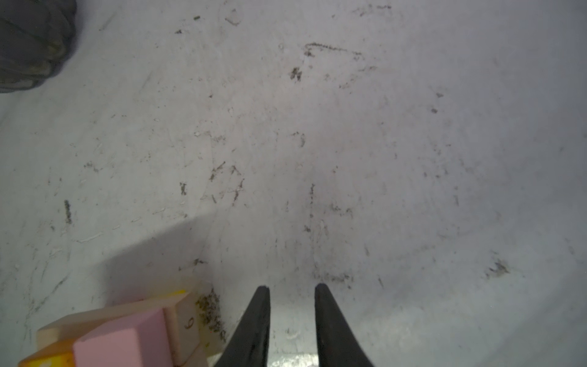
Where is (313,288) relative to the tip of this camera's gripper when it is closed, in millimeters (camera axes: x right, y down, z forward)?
(14, 8, 21)

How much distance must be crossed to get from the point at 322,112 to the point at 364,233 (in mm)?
69

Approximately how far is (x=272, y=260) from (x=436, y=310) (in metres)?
0.089

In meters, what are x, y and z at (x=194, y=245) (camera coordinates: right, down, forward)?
(-0.058, 0.039, 0.125)

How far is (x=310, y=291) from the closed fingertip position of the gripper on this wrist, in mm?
26

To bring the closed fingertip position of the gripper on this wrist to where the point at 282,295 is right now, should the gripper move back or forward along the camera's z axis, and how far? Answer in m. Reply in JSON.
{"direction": "forward", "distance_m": 0.023}

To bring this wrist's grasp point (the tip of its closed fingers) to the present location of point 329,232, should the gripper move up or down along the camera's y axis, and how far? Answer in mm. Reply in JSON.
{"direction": "up", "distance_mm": 21}

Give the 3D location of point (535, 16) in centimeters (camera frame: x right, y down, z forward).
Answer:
(13.2, -8.1, 11.1)

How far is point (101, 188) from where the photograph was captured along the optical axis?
13.6 cm

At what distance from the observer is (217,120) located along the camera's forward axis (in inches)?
5.09

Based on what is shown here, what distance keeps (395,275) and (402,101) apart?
0.090 metres

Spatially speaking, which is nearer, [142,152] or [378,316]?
[378,316]

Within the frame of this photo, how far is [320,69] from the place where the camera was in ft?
0.405

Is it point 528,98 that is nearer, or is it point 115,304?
point 528,98

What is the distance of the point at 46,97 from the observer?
14.6cm

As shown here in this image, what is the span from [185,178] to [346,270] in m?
0.109

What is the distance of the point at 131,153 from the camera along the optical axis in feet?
0.443

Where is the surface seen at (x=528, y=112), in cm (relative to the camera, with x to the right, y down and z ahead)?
(12.5, -3.2, 10.8)

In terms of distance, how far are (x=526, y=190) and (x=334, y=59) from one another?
0.120m

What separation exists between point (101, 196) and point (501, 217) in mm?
234

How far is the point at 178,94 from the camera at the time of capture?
5.28 inches

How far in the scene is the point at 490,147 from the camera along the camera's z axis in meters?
0.109

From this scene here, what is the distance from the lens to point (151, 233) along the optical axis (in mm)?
129

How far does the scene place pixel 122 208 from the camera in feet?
0.437
